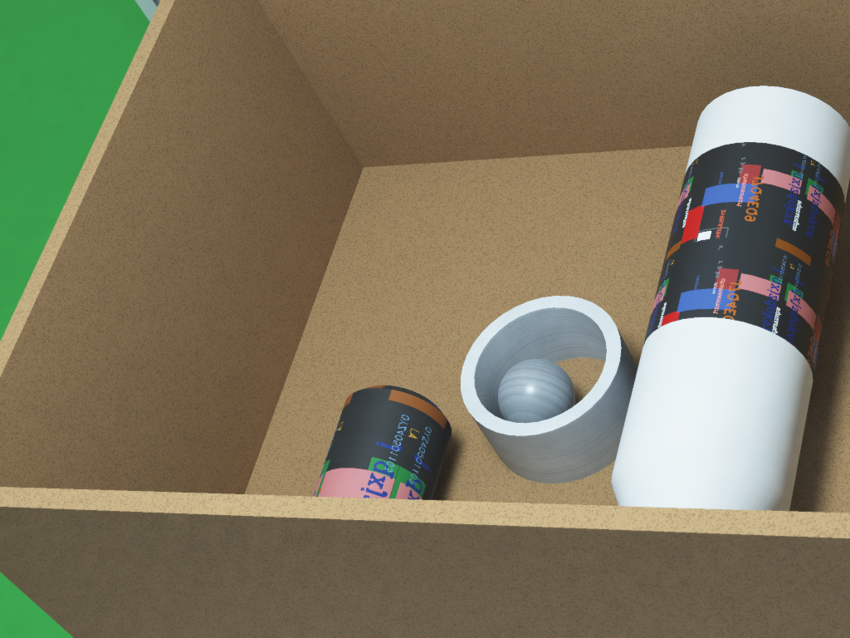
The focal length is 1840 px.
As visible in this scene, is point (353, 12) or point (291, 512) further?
point (353, 12)

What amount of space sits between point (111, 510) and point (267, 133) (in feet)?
1.193

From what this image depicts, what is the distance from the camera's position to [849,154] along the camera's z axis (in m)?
1.004

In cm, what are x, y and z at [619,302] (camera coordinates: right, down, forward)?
(11.2, -0.9, 106.3)

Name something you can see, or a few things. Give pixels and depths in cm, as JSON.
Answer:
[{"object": "bottle", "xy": [739, 307], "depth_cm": 91.7}]

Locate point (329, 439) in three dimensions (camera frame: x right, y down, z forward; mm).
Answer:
(-56, 71, 1088)

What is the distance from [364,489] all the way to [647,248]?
0.233 meters

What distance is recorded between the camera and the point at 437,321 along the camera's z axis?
1111mm

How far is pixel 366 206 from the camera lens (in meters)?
1.197

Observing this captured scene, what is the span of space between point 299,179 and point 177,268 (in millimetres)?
144

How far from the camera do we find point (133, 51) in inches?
112.35

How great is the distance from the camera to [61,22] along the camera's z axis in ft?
9.778

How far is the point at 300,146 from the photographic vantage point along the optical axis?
1152 mm

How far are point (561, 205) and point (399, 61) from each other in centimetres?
13.2

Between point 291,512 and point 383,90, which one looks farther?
point 383,90

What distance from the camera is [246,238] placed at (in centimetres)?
109.5

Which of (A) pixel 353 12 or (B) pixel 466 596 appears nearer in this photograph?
(B) pixel 466 596

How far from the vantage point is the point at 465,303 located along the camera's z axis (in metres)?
1.111
